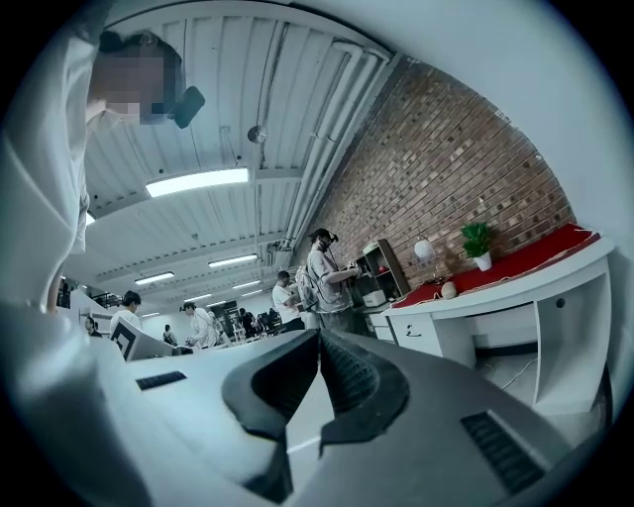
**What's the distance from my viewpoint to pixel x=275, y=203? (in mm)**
2792 mm

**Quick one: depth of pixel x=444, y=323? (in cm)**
68.0 cm

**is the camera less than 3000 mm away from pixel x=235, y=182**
yes

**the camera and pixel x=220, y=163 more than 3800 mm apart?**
no

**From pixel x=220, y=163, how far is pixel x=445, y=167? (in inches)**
94.0 in

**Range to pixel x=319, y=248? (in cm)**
151.6 cm

